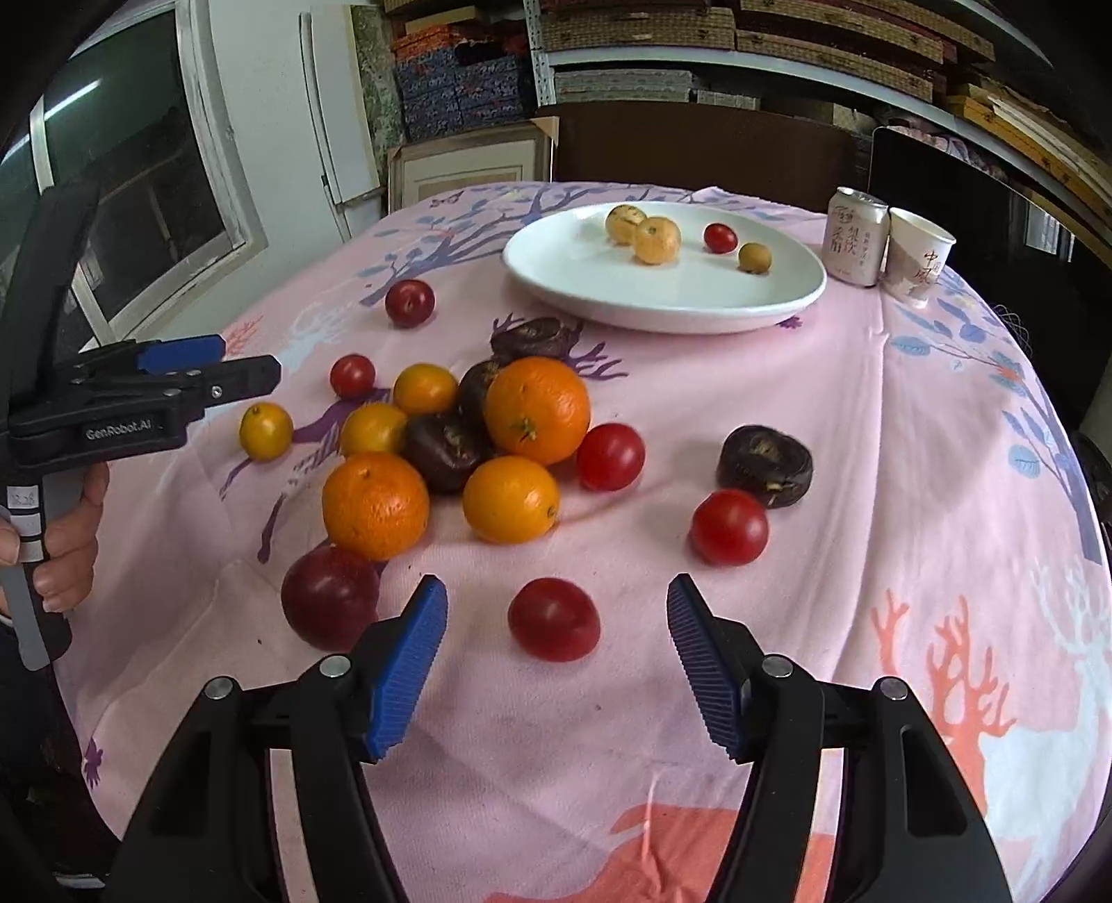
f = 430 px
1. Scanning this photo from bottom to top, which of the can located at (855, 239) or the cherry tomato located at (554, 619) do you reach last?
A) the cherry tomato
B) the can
B)
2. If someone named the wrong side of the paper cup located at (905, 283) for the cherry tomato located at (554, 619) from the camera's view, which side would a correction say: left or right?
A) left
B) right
A)
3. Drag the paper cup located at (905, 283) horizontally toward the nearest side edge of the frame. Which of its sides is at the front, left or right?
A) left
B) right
B)
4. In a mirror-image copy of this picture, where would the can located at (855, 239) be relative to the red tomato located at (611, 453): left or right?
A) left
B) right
A)
